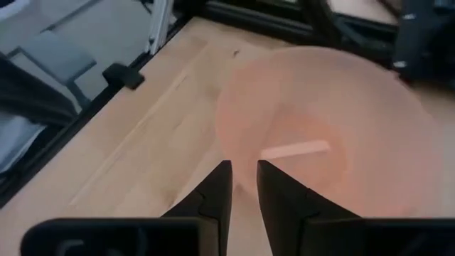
- What forward advance puts the fingertips level with the translucent pink-orange bowl located at (x=334, y=135) (centimetres)? A rough figure will do.
- Around 14 cm to go.
- does the gripper need to shift left to line up with the translucent pink-orange bowl located at (x=334, y=135)
- no
